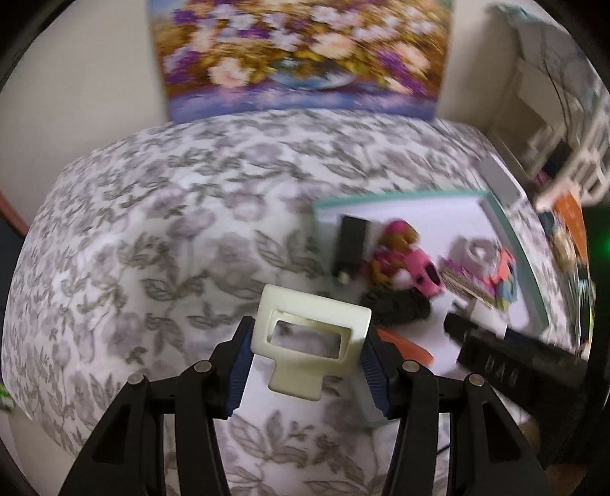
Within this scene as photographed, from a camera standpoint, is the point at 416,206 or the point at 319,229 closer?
the point at 319,229

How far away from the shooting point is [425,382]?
0.061 m

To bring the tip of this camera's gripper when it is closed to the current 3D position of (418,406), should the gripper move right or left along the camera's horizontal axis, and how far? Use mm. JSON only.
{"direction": "right", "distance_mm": 33}

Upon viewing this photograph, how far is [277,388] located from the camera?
9.5cm

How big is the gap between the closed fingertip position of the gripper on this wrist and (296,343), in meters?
0.091

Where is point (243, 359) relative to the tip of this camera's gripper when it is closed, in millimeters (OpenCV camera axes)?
(-24, 5, -44)

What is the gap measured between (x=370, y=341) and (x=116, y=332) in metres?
0.283

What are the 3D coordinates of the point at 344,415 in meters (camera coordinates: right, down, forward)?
(0.037, 0.140, 0.179)

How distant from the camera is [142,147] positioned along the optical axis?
370mm

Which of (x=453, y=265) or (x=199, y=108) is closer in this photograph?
(x=453, y=265)

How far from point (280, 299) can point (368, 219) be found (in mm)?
201

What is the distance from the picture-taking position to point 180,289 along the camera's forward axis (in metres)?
0.234

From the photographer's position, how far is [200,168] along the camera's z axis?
0.318 meters

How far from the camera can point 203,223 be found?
0.895 feet

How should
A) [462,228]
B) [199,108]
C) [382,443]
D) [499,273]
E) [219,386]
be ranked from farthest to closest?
1. [199,108]
2. [462,228]
3. [499,273]
4. [382,443]
5. [219,386]

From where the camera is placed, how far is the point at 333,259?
211 millimetres

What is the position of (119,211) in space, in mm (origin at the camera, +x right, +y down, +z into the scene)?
(-300, -82, 289)

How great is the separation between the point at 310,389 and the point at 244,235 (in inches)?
8.03

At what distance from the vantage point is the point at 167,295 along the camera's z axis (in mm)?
230

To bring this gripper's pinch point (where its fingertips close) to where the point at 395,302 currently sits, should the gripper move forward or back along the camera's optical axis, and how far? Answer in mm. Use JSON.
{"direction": "forward", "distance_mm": 70}

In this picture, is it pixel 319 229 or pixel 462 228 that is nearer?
pixel 319 229

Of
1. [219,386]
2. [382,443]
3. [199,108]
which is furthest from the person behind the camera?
[199,108]

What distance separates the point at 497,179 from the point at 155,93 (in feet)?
2.442

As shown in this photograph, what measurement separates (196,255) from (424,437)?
0.875 ft

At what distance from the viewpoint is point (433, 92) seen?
34.1 centimetres

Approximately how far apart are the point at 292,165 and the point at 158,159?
25.9cm

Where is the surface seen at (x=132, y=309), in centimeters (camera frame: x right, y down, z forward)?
(-20.4, 5.6, 22.1)
